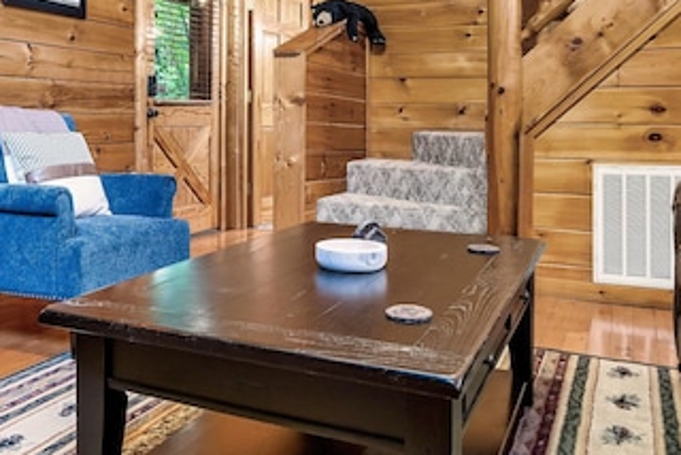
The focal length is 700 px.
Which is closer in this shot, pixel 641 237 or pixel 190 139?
pixel 641 237

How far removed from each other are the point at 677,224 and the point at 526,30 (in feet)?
3.98

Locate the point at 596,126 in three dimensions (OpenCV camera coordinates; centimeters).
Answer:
(115, -46, 318)

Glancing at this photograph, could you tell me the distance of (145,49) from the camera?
4319 millimetres

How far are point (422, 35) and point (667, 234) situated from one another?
2227 mm

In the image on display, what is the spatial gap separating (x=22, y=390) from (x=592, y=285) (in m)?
2.39

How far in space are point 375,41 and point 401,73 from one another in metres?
0.29

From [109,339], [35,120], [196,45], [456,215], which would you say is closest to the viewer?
[109,339]

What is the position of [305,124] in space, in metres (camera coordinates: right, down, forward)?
(-0.20, -0.59, 3.93)

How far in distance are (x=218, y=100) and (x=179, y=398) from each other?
414 centimetres

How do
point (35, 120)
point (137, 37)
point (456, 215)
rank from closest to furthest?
point (35, 120), point (456, 215), point (137, 37)

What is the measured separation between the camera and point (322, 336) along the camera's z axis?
1.17m

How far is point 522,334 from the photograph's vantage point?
6.67ft

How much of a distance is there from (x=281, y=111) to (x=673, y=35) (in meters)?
2.01

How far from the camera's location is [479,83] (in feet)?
15.0

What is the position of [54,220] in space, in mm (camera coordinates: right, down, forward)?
(-996, -29, 2389)

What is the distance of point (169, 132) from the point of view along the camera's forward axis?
185 inches

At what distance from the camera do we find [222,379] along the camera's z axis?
1.23 meters

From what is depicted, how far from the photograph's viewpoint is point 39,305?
10.1 feet

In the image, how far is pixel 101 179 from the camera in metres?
2.92

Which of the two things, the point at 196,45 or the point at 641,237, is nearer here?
the point at 641,237

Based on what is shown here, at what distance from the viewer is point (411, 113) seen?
4765 millimetres

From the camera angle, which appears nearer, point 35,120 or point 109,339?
point 109,339
